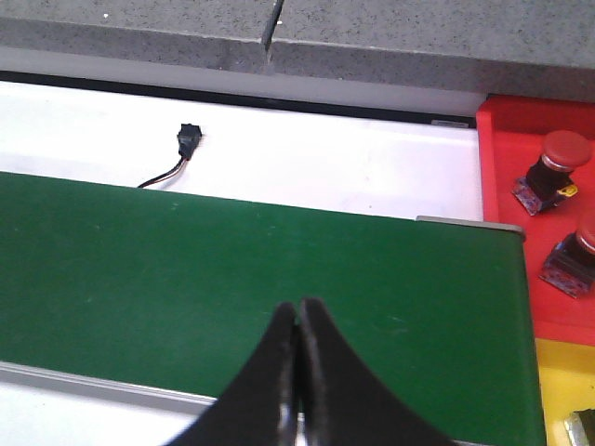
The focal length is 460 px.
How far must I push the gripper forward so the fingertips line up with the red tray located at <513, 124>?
Around 14.8in
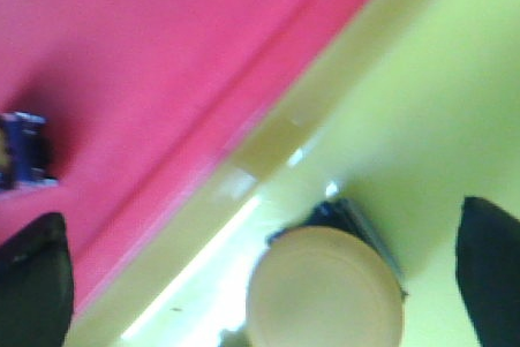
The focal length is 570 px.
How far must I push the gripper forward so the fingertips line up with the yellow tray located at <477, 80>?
Around 3.7in
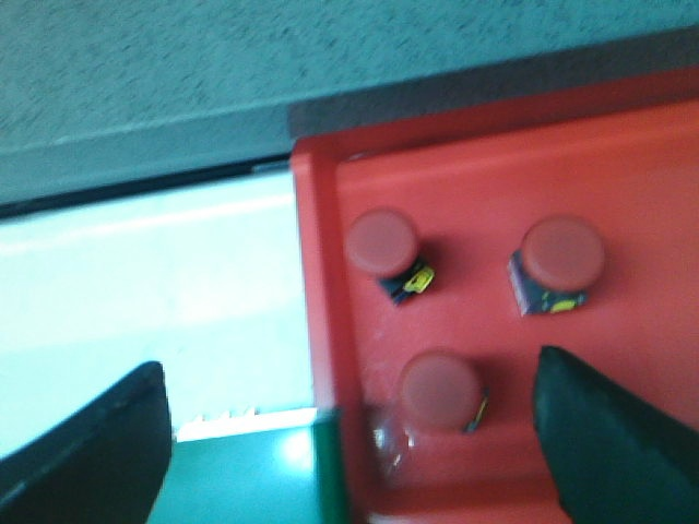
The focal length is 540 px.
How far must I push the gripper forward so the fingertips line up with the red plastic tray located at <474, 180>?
Around 9.5in
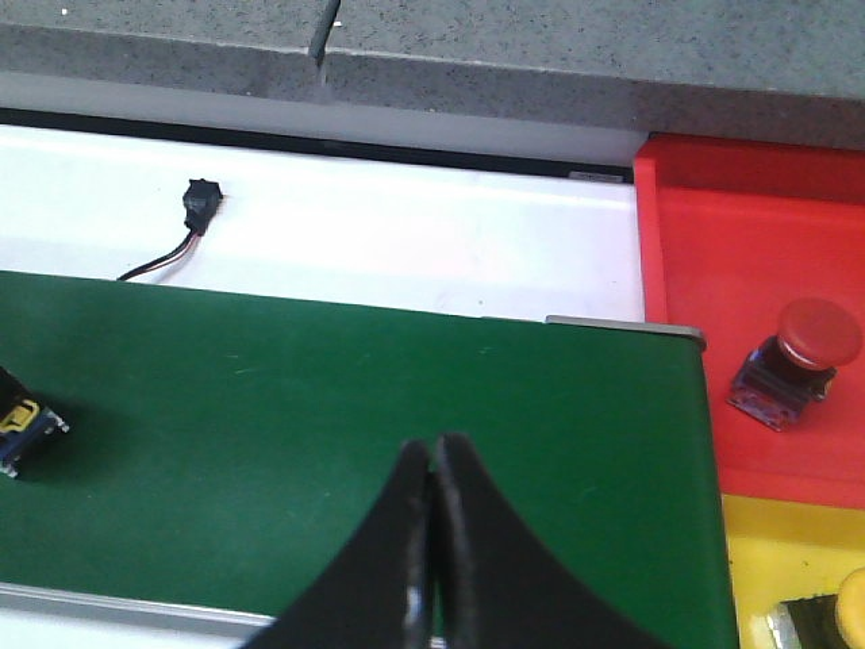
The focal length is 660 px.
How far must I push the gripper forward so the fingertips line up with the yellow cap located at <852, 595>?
Around 4.2in
